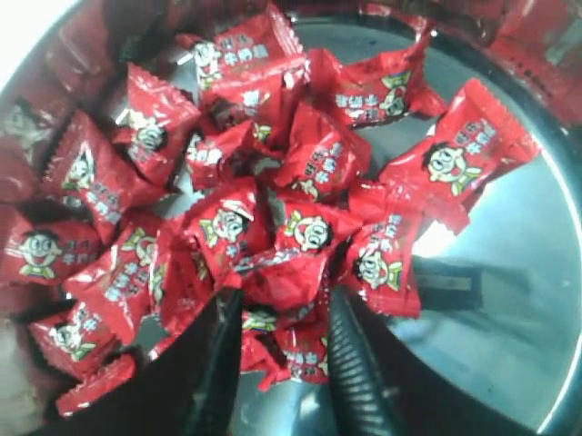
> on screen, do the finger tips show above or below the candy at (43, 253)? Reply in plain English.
The finger tips appear below the candy at (43, 253) in the image.
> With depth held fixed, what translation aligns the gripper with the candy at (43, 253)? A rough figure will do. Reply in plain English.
Lining the jaws up with the candy at (43, 253) requires a translation of 8 centimeters to the left and 0 centimeters up.
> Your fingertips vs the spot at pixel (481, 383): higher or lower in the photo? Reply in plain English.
In the photo, the fingertips appear higher than the spot at pixel (481, 383).
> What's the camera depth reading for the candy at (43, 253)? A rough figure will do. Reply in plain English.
The range from the camera to the candy at (43, 253) is 15 centimeters.
